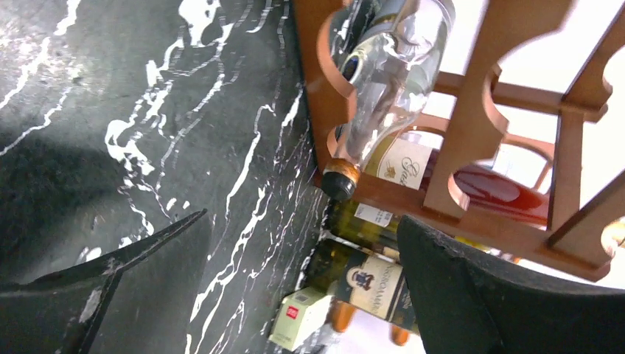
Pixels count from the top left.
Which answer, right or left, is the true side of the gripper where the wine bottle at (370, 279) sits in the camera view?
right

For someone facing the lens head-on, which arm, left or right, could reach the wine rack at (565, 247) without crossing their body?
left

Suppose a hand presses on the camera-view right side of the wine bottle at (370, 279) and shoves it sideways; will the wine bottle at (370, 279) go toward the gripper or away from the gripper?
toward the gripper

